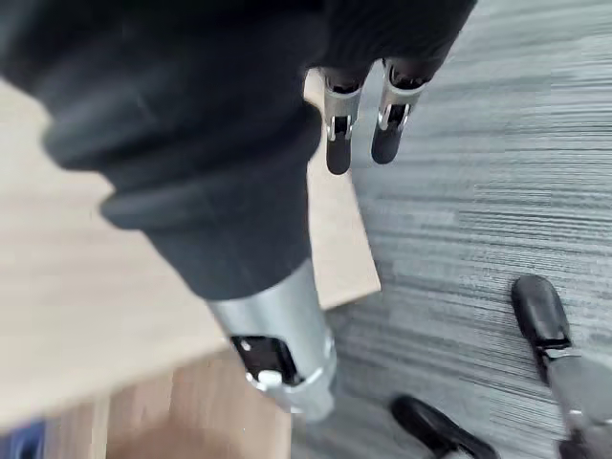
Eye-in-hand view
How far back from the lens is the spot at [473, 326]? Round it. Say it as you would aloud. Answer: fifty-four centimetres
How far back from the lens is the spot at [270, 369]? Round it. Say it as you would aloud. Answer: thirteen centimetres
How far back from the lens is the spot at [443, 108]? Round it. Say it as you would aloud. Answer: fifty-nine centimetres
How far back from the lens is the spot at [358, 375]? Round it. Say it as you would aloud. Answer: sixty-five centimetres
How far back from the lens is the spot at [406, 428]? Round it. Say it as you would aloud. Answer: fifty-nine centimetres
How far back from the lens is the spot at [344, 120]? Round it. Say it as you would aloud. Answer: fifteen centimetres
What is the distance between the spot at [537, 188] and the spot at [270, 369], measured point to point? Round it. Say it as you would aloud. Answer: fifty-nine centimetres
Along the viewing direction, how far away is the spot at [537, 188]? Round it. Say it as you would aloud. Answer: fifty centimetres
